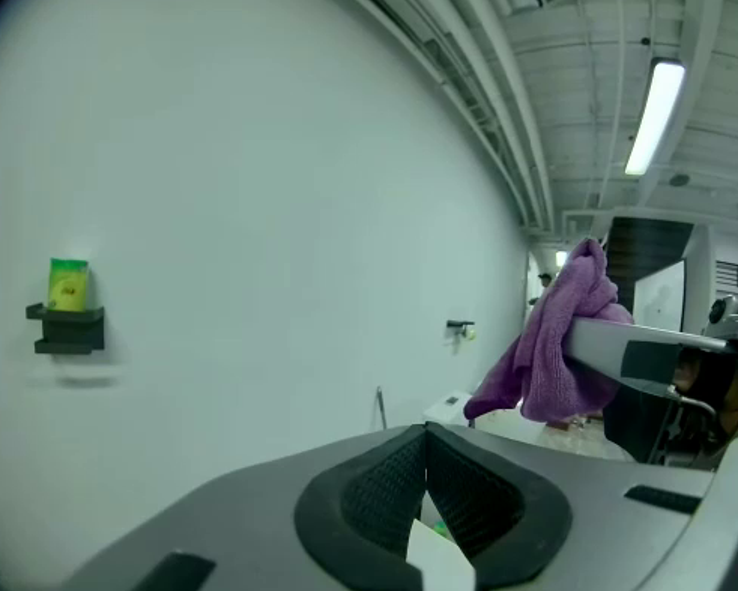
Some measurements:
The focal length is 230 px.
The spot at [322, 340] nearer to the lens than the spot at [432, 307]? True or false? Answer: True
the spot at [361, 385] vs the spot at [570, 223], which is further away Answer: The spot at [570, 223]
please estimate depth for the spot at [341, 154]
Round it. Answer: 0.84 m
